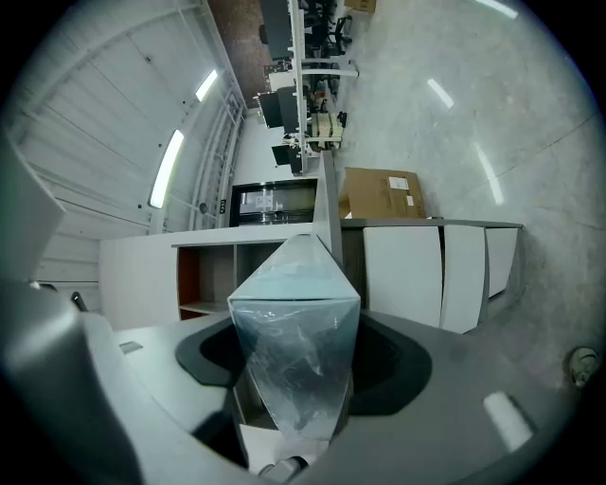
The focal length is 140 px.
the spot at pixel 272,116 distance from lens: 1.728 meters
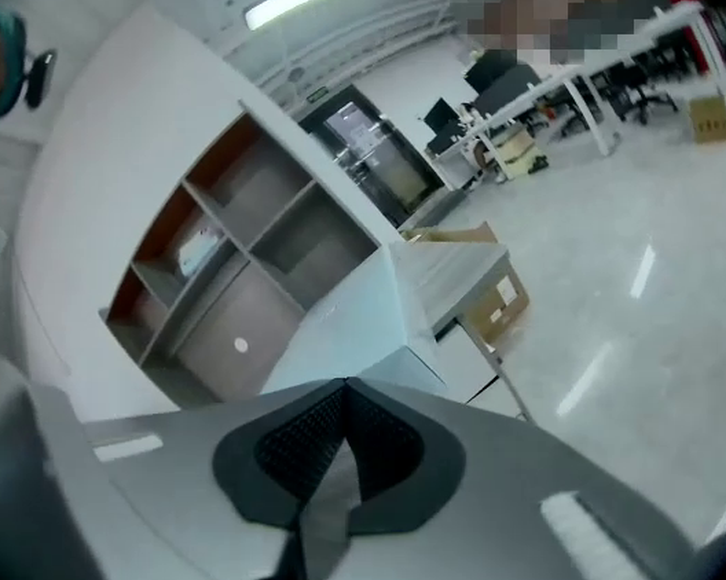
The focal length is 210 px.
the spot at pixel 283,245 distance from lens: 0.592 meters
